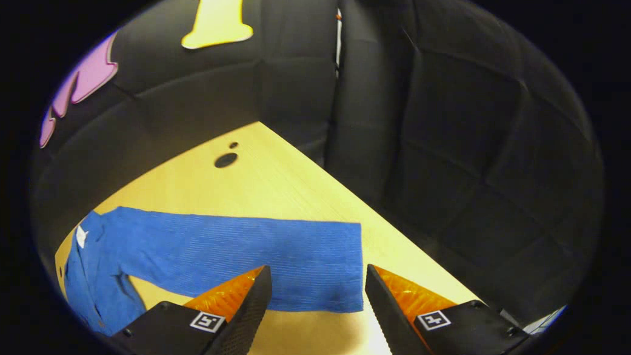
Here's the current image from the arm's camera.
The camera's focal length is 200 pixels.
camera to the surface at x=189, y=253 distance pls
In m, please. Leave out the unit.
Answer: 0.188
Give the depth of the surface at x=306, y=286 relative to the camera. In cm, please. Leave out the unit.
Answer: 15.7
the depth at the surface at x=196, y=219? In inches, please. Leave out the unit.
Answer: 9.2
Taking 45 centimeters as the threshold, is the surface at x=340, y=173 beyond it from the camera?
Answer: yes
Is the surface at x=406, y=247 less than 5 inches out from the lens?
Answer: no
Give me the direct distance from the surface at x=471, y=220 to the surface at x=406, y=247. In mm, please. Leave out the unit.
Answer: 499
